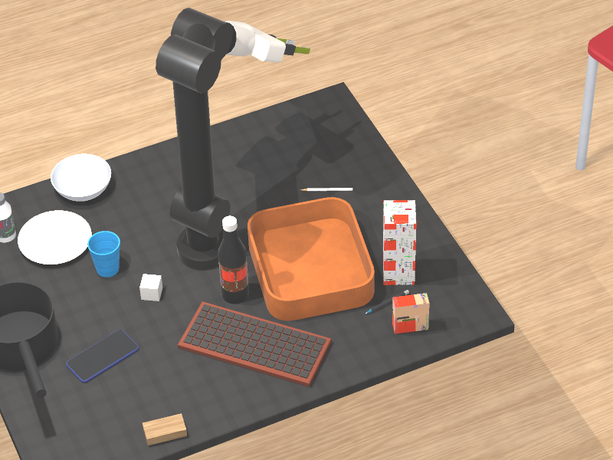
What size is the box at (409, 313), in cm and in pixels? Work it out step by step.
Real span ≈ 7.8 cm
Edges: (392, 315), (428, 311)
Span in the image = sqrt((428 - 392)^2 + (315 - 311)^2) = 36 px
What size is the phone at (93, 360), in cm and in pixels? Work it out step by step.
Real span ≈ 14.5 cm
Edges: (73, 373), (130, 338)
Span in the image = sqrt((130 - 73)^2 + (373 - 338)^2) = 67 px
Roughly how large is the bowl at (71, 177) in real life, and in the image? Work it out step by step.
Real span ≈ 13.5 cm
Edges: (50, 177), (109, 177)
Span in the image = 109 - 50 = 59 px
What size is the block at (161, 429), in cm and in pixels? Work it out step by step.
Real span ≈ 8.1 cm
Edges: (145, 434), (184, 424)
Span in the image = sqrt((184 - 145)^2 + (434 - 424)^2) = 40 px
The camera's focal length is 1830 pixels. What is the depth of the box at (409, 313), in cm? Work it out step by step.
Distance = focal length * real span / span in the image = 1830 * 7.8 / 36 = 396.5 cm
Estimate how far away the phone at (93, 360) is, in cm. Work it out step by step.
Distance = focal length * real span / span in the image = 1830 * 14.5 / 67 = 396.0 cm
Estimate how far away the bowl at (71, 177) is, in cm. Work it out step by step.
Distance = focal length * real span / span in the image = 1830 * 13.5 / 59 = 418.7 cm
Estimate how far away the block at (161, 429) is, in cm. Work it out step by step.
Distance = focal length * real span / span in the image = 1830 * 8.1 / 40 = 370.6 cm
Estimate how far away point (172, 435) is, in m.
3.722
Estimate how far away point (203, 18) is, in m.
3.852
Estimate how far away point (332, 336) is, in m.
3.906
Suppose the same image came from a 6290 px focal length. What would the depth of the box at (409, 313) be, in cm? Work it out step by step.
Distance = focal length * real span / span in the image = 6290 * 7.8 / 36 = 1362.8 cm
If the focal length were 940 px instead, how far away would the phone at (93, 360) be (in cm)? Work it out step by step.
Distance = focal length * real span / span in the image = 940 * 14.5 / 67 = 203.4 cm
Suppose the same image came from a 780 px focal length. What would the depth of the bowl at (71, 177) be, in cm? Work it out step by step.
Distance = focal length * real span / span in the image = 780 * 13.5 / 59 = 178.5 cm
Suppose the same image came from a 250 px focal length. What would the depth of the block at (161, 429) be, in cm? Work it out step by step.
Distance = focal length * real span / span in the image = 250 * 8.1 / 40 = 50.6 cm
